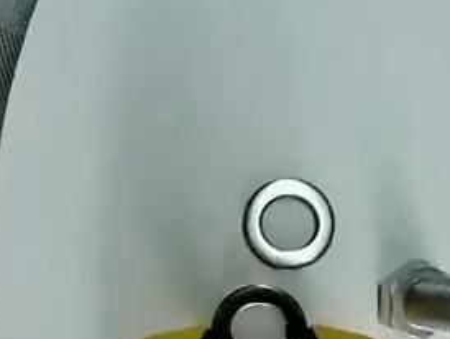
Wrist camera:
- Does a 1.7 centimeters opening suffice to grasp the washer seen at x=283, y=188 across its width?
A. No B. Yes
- A
